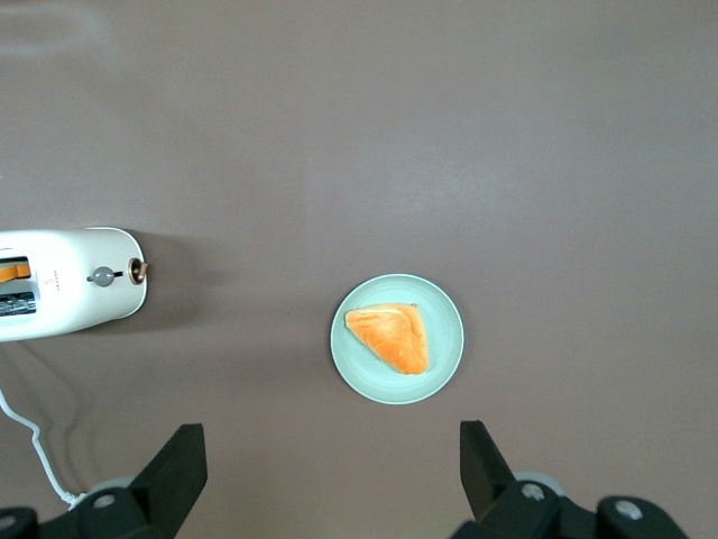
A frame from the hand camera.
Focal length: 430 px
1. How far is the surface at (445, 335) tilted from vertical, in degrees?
84 deg
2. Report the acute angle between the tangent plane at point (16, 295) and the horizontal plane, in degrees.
10 deg
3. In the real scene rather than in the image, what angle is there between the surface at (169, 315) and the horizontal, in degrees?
0 deg
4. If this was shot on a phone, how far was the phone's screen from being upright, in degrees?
86 deg
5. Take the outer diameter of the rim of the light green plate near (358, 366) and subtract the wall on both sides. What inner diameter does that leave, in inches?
6.9 in
